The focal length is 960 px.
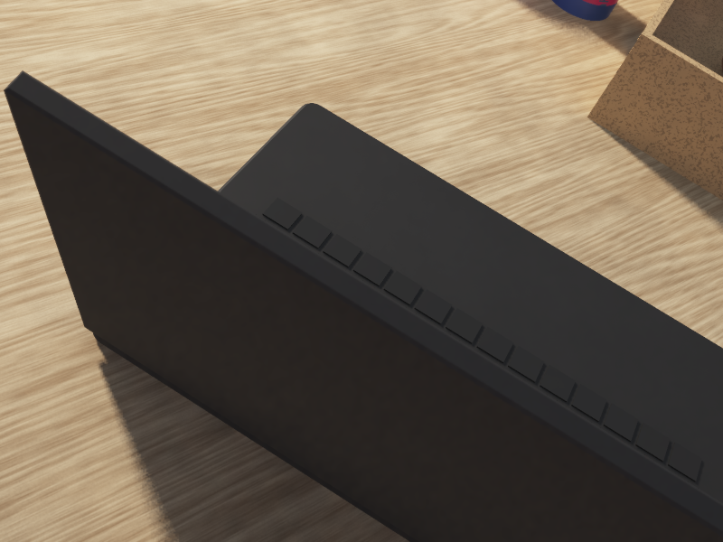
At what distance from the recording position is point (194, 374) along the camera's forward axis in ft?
1.32

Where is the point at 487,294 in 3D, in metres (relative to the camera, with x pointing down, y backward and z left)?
(0.013, -0.527, -0.069)

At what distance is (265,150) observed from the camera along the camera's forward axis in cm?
54.4

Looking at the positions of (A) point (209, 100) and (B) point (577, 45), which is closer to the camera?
(A) point (209, 100)

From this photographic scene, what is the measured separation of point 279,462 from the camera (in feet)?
1.44

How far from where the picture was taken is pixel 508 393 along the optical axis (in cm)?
25.0

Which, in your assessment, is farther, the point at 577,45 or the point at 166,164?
the point at 577,45

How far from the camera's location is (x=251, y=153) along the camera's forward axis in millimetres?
556

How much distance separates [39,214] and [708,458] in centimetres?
36.6

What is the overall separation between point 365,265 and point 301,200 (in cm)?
5.3

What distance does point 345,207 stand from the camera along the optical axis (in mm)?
535

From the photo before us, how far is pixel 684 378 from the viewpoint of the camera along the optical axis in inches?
21.05

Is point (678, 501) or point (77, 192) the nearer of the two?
point (678, 501)

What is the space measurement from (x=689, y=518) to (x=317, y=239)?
29.8cm

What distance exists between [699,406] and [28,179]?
37.7cm

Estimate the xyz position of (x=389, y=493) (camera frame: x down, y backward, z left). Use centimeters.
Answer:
(9.0, -38.7, -1.1)

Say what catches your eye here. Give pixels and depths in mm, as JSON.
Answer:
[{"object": "laptop", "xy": [372, 357], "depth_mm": 275}]

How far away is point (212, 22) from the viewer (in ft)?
2.03
